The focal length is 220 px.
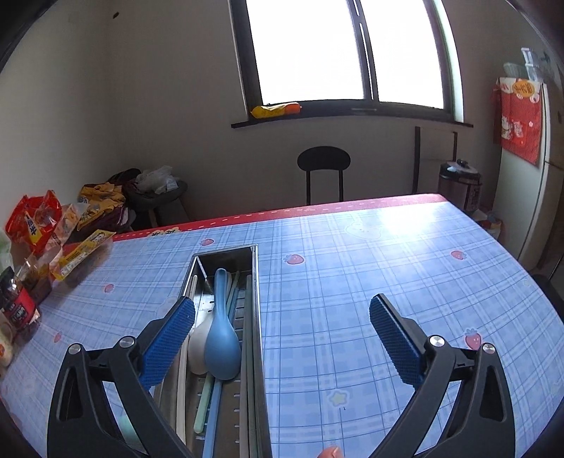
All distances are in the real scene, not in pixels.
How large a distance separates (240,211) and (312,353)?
1.117 meters

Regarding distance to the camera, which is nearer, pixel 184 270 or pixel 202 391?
pixel 202 391

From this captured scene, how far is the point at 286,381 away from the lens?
0.166 m

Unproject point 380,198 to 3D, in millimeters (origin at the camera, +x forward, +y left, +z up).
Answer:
(459, -231, 82)

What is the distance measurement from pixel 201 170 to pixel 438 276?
46.44 inches

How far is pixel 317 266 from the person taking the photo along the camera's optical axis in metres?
0.302

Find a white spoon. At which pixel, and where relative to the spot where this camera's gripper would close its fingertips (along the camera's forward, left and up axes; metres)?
[197, 348], offset (0.054, 0.083, -0.077)

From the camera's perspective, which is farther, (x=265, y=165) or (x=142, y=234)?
(x=265, y=165)

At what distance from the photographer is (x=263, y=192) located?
3.912ft

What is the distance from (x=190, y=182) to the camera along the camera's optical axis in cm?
115.2

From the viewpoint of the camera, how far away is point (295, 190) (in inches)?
46.81

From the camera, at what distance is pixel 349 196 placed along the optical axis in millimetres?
1209

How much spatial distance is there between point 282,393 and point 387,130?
127.2cm

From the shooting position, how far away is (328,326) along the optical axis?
21.5 centimetres

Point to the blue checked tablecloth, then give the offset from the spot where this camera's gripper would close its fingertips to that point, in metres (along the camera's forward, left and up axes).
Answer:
(352, 282), offset (0.135, -0.092, -0.025)

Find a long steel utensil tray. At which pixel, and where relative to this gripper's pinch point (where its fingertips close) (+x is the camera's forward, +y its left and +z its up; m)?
[257, 317], offset (0.062, 0.023, -0.041)

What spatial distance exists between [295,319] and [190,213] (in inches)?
46.45

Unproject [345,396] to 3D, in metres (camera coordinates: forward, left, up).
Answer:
(0.143, -0.057, -0.141)

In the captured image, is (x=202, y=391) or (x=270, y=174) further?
(x=270, y=174)

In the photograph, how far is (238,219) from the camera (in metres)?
0.470

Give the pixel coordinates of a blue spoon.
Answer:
(221, 338)
